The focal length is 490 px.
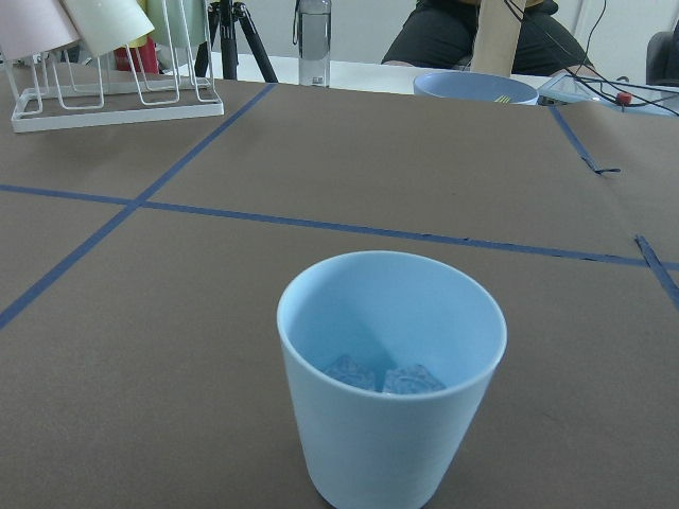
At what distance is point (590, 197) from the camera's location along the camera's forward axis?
447 millimetres

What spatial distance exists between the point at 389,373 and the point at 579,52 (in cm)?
151.6

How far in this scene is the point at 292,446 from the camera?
22.1 cm

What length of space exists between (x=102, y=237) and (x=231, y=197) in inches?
4.23

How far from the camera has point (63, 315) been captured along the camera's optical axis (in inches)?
11.38

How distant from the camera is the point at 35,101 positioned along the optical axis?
23.24 inches

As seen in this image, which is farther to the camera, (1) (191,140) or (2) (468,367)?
(1) (191,140)

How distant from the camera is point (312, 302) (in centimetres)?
19.2

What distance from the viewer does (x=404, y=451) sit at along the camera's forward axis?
15.5 centimetres

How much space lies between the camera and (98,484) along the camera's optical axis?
7.98 inches

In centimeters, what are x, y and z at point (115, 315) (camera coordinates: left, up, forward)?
(13.3, -3.4, 29.1)

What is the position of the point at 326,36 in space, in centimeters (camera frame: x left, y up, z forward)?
(2.9, 45.9, 102.4)

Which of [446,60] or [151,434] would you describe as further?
[446,60]

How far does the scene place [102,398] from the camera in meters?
0.239

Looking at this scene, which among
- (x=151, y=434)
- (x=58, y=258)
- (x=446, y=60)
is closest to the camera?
(x=151, y=434)

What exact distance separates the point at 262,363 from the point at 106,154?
33.7 cm

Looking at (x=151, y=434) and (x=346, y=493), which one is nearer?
(x=346, y=493)

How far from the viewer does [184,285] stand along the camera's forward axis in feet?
1.038

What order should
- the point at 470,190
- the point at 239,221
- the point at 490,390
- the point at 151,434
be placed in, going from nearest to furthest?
the point at 151,434, the point at 490,390, the point at 239,221, the point at 470,190

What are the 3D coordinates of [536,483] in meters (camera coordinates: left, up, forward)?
(-0.084, -0.096, 0.210)

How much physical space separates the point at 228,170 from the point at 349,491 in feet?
1.160

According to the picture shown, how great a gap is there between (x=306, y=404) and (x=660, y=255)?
0.331 m

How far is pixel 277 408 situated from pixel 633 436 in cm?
16.9
